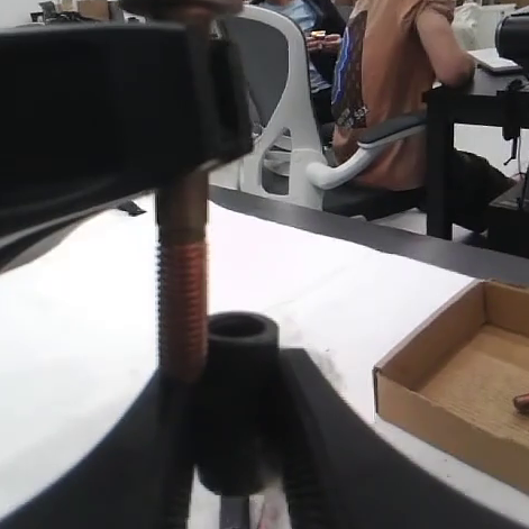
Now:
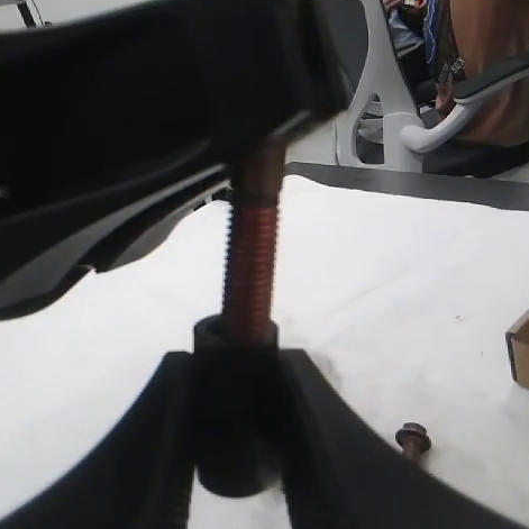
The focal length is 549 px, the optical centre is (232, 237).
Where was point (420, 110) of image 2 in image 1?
[324, 149]
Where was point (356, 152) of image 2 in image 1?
[261, 181]
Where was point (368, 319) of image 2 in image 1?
hidden
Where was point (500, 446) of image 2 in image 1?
hidden
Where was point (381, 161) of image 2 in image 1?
[285, 192]
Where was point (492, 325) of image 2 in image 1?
[358, 358]
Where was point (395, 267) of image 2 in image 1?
[284, 296]
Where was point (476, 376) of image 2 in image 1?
hidden
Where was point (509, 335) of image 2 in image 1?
[375, 369]
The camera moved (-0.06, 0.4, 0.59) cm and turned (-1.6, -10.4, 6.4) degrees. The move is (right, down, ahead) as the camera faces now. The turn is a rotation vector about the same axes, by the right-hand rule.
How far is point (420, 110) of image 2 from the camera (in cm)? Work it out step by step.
In image 1: (324, 149)
Lens distortion: small
Without the rotation = (324, 149) rotated by (1.6, 10.4, -6.4) degrees = (419, 113)
Shift in y = 113 - 110 = 3 px, too small to triangulate
Depth ≈ 150.9 cm
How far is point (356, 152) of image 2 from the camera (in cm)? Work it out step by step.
In image 1: (261, 181)
Lens distortion: small
Without the rotation = (261, 181) rotated by (1.6, 10.4, -6.4) degrees = (356, 155)
Shift in y = 155 - 152 = 3 px, too small to triangulate
Depth ≈ 169.5 cm
